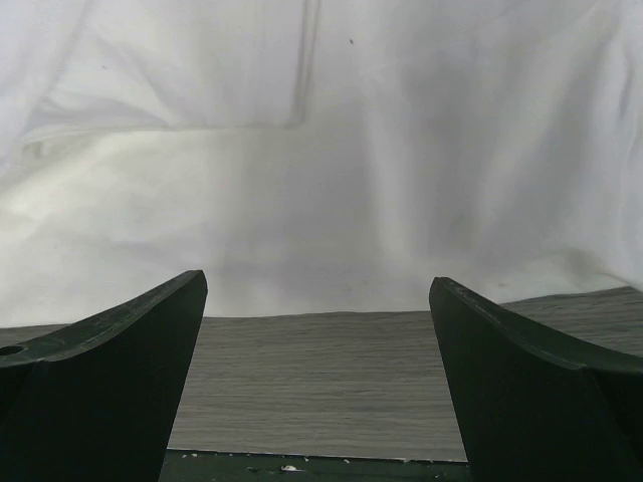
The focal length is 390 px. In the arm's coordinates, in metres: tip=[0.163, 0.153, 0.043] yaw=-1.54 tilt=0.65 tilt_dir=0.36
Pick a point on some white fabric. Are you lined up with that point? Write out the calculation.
White fabric: at (463, 148)
Spot straight below the gripper: (331, 265)
Gap right in the picture ≈ 0.052 m
Gap up in the picture ≈ 0.051 m
Picture right, in the arm's axes = (cos(yaw), sin(yaw)) = (cos(-1.54), sin(-1.54)) = (0.031, -1.000)
Picture up, in the arm's axes = (-sin(yaw), cos(yaw)) = (1.000, 0.031)
Move = gap right × picture right + gap up × picture up = 0.052 × (0.031, -1.000) + 0.051 × (1.000, 0.031) = (0.053, -0.050) m
Target = tip + move = (0.163, 0.153) + (0.053, -0.050) = (0.216, 0.103) m
Length of the move = √(0.053² + (-0.050)²) = 0.073 m
Lined up (within 0.02 m)? 0.073 ≥ 0.02, so no
